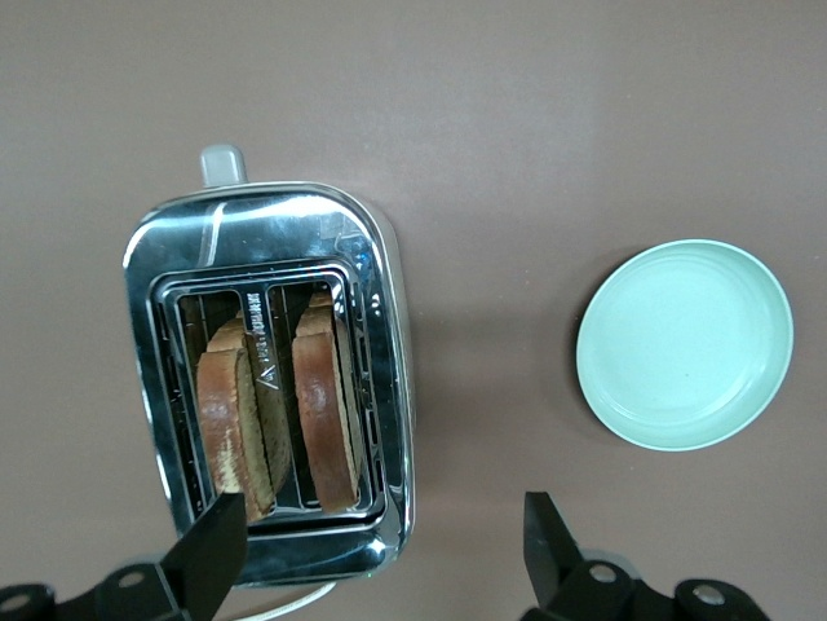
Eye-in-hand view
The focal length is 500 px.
Prompt: Report the depth value at the mint-green plate at (684,344).
Response: Approx. 46.9 centimeters.

Prompt: What lateral and vertical jog brings the TCP onto the line toward the mint-green plate at (684,344)?
Response: 26.1 centimeters to the right; 0.9 centimeters up.

